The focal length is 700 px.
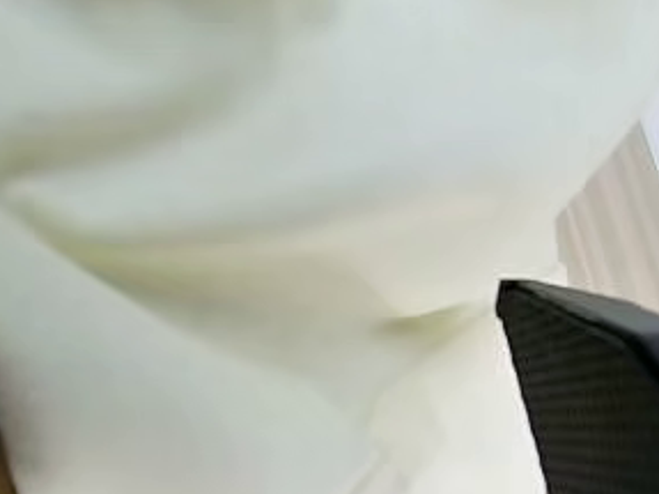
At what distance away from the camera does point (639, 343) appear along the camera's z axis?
0.076 metres

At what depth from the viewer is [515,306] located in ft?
0.323

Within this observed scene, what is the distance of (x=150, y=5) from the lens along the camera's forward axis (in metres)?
0.103

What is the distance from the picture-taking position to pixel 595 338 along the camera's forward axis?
8.2cm

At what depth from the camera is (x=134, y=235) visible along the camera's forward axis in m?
0.090
